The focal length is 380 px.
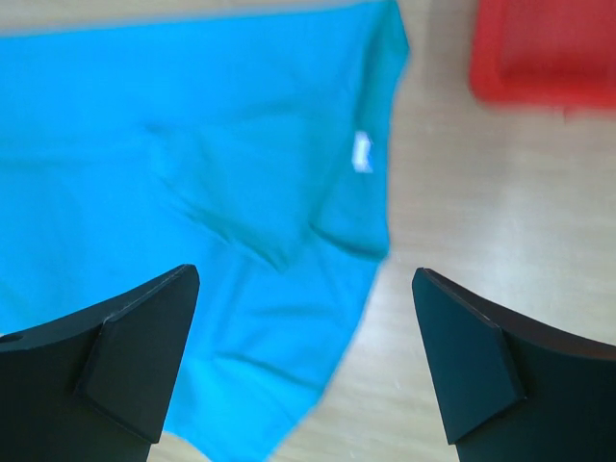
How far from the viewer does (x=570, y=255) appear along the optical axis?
0.913 ft

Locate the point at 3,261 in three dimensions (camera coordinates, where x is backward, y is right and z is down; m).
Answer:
(-0.408, -0.335, 0.034)

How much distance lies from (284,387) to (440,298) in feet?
0.868

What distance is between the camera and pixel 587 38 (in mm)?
257

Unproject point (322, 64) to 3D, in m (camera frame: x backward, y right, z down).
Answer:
(-0.301, 0.011, -0.133)

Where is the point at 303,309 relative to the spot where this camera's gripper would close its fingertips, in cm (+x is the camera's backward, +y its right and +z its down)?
(-18.2, -0.2, 5.1)

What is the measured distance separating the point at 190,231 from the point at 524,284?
0.937 ft

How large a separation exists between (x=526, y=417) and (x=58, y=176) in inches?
17.06

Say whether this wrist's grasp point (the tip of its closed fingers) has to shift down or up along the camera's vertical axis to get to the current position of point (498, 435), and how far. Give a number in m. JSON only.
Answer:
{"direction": "down", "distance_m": 0.028}

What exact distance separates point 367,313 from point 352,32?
0.228m

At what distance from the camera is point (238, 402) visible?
35.8 centimetres

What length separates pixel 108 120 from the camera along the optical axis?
0.354m

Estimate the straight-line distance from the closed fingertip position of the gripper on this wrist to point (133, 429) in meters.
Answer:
0.076

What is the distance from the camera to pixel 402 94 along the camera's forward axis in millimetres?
292

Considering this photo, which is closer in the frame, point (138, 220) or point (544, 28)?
point (544, 28)

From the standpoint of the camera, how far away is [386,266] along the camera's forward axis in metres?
0.312

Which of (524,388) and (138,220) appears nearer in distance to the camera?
(524,388)

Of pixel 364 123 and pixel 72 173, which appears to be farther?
pixel 72 173

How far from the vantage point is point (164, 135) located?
0.341 m

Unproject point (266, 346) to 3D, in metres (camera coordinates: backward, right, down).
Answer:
(-0.344, -0.040, 0.106)

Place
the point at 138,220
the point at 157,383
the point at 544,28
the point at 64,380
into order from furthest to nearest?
1. the point at 138,220
2. the point at 544,28
3. the point at 157,383
4. the point at 64,380

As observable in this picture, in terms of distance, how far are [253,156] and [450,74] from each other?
168 mm

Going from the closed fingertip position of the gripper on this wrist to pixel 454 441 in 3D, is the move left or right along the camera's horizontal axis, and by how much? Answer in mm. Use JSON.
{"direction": "right", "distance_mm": 44}

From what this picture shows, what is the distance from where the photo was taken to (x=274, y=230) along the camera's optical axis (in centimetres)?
32.6

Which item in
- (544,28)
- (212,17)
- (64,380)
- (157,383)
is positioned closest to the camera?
(64,380)

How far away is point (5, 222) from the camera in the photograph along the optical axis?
1.313 ft

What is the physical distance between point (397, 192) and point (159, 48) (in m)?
0.246
